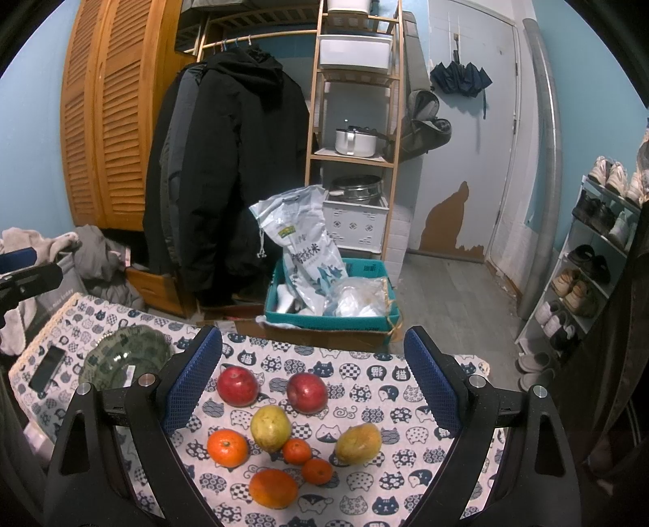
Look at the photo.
Prompt: Tell me the distance between pixel [413, 138] and pixel [282, 202]. [inches]
Response: 20.2 in

Prompt: Point to the cat-print tablecloth.
Response: [365, 378]

Prompt: depth of the teal crate
[inches]
Response: 24.2 in

Prompt: I want the one farther from the camera, the yellow-green pear at [271, 427] or pixel [452, 347].
Response: pixel [452, 347]

Prompt: Which is more close to camera, pixel [276, 134] or pixel [462, 198]?
Response: pixel [276, 134]

